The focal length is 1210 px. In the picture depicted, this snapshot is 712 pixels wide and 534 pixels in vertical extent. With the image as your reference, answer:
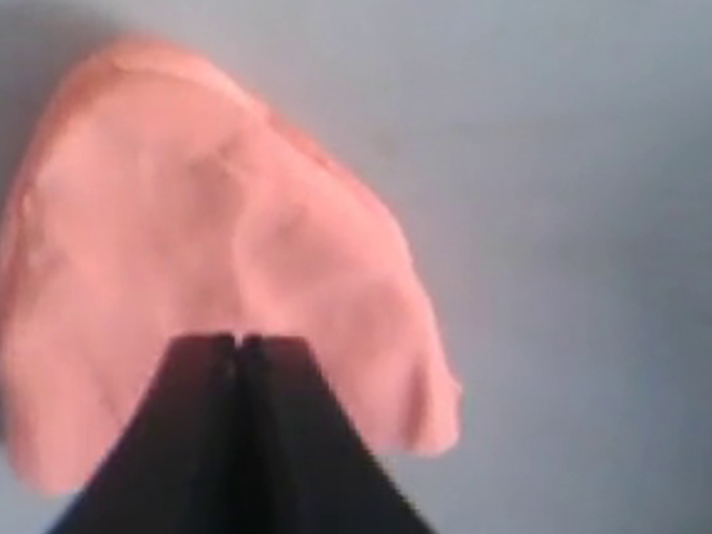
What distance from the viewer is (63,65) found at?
14.6cm

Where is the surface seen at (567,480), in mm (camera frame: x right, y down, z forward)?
(28, 29, 176)

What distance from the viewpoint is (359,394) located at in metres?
0.154

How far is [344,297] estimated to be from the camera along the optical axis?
14.8 centimetres

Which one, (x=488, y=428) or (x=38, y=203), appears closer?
(x=38, y=203)

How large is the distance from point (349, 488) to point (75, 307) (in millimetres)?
66

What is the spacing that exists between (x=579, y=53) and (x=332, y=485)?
0.271 ft

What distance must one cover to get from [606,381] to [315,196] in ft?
0.175

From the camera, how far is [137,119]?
0.138 meters

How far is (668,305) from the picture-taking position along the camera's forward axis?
0.553 feet

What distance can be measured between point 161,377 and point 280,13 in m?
0.059

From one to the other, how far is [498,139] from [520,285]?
0.020m

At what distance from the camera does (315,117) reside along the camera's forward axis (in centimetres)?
15.3

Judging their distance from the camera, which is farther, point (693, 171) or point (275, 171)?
point (693, 171)

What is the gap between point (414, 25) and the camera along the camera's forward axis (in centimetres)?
15.1

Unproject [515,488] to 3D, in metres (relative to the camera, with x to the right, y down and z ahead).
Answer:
(0.021, 0.030, 0.175)

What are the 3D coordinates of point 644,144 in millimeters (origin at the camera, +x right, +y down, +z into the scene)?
(37, -16, 160)

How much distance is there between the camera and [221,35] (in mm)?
148

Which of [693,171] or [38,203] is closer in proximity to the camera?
[38,203]

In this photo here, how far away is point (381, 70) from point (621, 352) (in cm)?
5.1

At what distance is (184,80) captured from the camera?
5.40 inches
